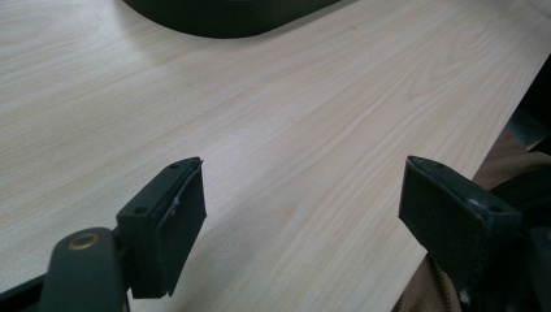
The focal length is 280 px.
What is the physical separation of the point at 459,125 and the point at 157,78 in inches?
8.86

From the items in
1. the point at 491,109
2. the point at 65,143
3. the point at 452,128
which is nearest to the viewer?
the point at 65,143

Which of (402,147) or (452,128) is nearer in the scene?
(402,147)

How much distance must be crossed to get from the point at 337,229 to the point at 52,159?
147 millimetres

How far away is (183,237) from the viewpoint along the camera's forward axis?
0.268 feet

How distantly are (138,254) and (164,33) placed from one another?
16.8 centimetres

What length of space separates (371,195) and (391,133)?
0.06 m

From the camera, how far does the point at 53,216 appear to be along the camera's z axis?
0.12 m

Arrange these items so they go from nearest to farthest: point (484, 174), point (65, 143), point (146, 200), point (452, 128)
point (146, 200)
point (65, 143)
point (452, 128)
point (484, 174)

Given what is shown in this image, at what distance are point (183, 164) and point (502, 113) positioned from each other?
27.8 cm

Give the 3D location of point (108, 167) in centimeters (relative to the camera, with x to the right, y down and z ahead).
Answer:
(-8.3, 0.5, 13.9)

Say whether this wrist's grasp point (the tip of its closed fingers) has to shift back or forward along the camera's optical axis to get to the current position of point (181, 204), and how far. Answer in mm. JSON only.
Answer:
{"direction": "back", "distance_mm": 34}

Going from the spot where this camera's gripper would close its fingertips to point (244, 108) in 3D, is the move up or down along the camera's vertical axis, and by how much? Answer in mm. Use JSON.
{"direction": "up", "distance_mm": 37}

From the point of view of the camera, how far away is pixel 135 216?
0.06 m

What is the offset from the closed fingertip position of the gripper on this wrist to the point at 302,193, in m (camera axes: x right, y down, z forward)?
(0.005, 0.013, 0.045)

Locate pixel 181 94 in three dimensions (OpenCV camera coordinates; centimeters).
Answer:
(-5.7, -3.7, 17.0)

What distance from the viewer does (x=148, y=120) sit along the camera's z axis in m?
0.16

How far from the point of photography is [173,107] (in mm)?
164

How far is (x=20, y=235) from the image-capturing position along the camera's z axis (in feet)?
0.38

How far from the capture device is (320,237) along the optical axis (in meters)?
0.15

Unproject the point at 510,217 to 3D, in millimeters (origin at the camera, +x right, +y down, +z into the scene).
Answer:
(53, 14, 63)

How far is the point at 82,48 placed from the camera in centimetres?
16.7

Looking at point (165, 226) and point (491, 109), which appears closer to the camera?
point (165, 226)

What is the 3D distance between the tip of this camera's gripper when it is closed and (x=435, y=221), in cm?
5.1

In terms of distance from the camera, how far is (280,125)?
17.8cm

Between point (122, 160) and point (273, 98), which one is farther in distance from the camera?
point (273, 98)

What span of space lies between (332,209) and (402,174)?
0.06 m
